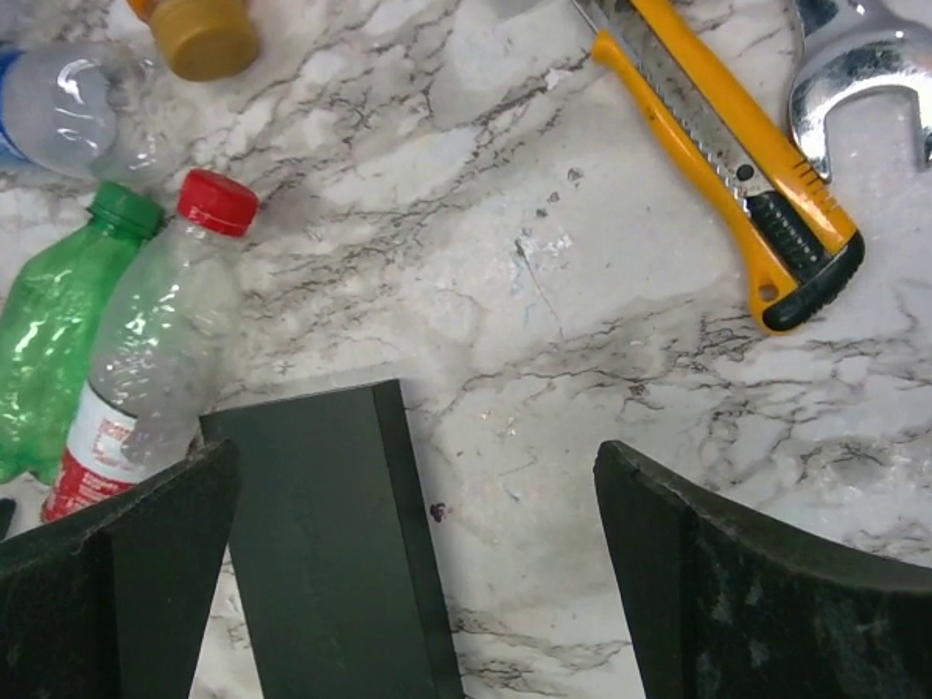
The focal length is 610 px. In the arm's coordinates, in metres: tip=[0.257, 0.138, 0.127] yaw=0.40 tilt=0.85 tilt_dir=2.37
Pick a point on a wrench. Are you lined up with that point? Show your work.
Wrench: at (864, 50)
Spot straight below the gripper: (537, 399)
Error right in the picture ≈ 0.107 m
Error up in the picture ≈ 0.115 m
Picture right, in the arm's axes = (cos(yaw), sin(yaw)) = (cos(0.40), sin(0.40)) = (0.921, 0.389)
Picture up, in the arm's axes = (-sin(yaw), cos(yaw)) = (-0.389, 0.921)
Move = error right × picture right + error up × picture up = 0.107 × (0.921, 0.389) + 0.115 × (-0.389, 0.921) = (0.054, 0.148) m
New position = tip + move = (0.257, 0.138) + (0.054, 0.148) = (0.311, 0.286) m
Length of the move = √(0.054² + 0.148²) = 0.158 m
Lined up (within 0.02 m)? 0.158 ≥ 0.02, so no
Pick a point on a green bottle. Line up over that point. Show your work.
Green bottle: at (14, 421)
Spot straight below the gripper: (537, 399)
Error right in the picture ≈ -0.242 m
Error up in the picture ≈ -0.014 m
Picture right, in the arm's axes = (cos(yaw), sin(yaw)) = (cos(0.40), sin(0.40)) = (0.921, 0.389)
Picture up, in the arm's axes = (-sin(yaw), cos(yaw)) = (-0.389, 0.921)
Move = error right × picture right + error up × picture up = -0.242 × (0.921, 0.389) + (-0.014) × (-0.389, 0.921) = (-0.217, -0.107) m
New position = tip + move = (0.257, 0.138) + (-0.217, -0.107) = (0.040, 0.031) m
Length of the move = √((-0.217)² + (-0.107)²) = 0.242 m
Lined up to begin with (within 0.02 m)? 0.242 ≥ 0.02, so no
